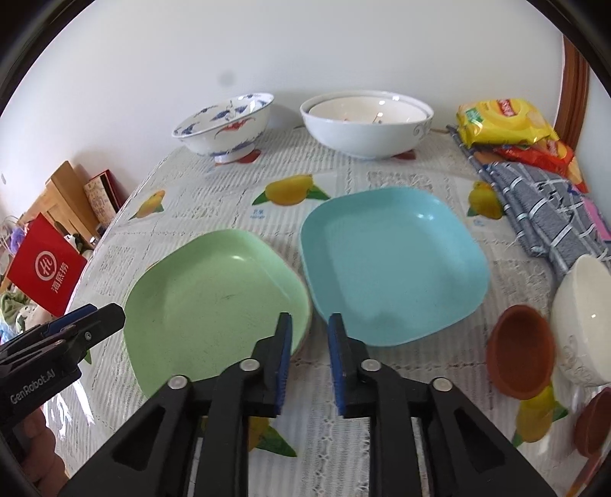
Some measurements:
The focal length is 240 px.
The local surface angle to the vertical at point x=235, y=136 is 23 deg.
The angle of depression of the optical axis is 50 deg.
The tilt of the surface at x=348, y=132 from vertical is 17 deg.
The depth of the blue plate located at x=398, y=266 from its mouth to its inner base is 2.4 centimeters.
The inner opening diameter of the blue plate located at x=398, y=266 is 14.1 centimeters.
